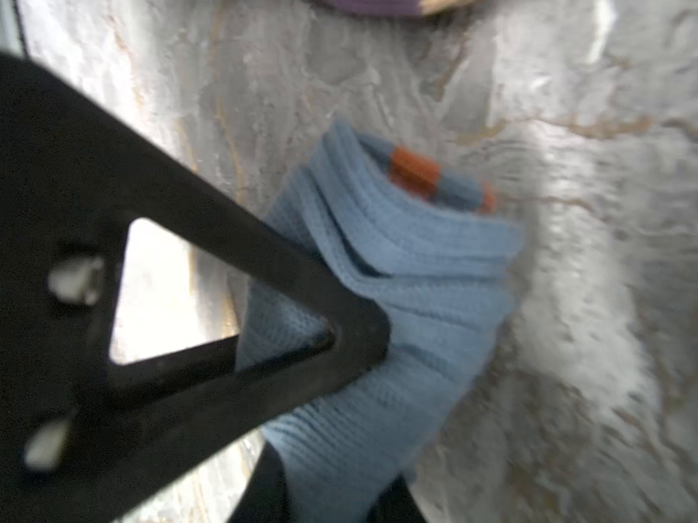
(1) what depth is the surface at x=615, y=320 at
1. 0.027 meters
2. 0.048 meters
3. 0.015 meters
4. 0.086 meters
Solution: 4.
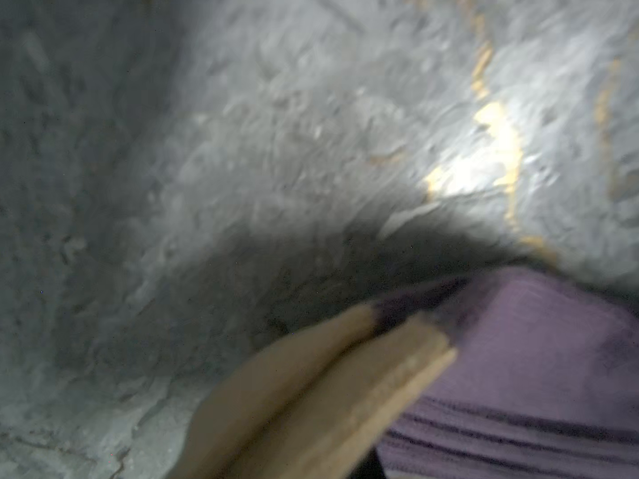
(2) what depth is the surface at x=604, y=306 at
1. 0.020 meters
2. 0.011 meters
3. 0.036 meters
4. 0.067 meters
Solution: 4.
